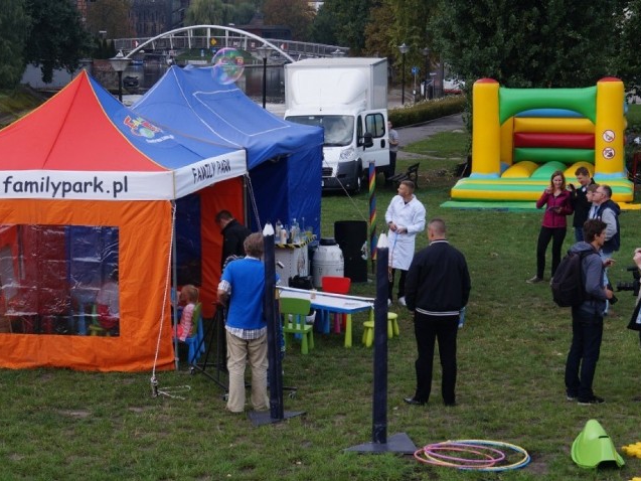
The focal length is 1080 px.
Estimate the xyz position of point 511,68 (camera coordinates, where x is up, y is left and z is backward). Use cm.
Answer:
(439, -488, -2746)

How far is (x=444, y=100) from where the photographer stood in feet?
181

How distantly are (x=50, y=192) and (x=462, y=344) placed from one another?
4.60m

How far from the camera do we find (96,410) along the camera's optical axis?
9354 mm

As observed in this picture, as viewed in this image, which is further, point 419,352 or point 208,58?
point 208,58

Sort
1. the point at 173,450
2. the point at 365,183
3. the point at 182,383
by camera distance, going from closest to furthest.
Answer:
the point at 173,450
the point at 182,383
the point at 365,183

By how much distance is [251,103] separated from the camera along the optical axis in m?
15.3

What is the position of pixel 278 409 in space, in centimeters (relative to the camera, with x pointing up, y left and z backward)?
(-140, 35, -896)

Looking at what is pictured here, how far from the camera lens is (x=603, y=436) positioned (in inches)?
297

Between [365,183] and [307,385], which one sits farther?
[365,183]

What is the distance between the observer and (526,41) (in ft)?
88.9

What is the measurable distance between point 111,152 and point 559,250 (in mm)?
6380

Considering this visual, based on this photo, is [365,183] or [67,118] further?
[365,183]

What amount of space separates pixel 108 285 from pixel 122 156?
1.28m

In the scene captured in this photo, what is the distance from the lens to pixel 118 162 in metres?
10.6

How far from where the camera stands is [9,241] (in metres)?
10.7

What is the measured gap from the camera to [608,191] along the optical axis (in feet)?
40.7

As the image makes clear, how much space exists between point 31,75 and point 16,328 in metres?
70.6

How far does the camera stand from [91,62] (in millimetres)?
77304

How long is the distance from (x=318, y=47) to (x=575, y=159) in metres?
53.3

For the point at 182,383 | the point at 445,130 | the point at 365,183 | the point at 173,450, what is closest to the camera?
the point at 173,450

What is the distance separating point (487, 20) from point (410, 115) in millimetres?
20429

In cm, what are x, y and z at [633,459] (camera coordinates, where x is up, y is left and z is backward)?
(-158, -226, -772)
